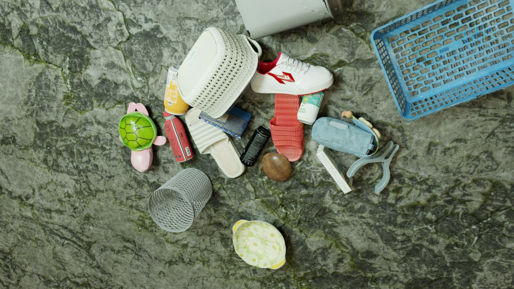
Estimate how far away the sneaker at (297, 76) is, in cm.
102.9
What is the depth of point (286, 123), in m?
1.08
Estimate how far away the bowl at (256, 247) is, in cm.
128.4
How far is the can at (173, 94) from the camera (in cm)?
115.9
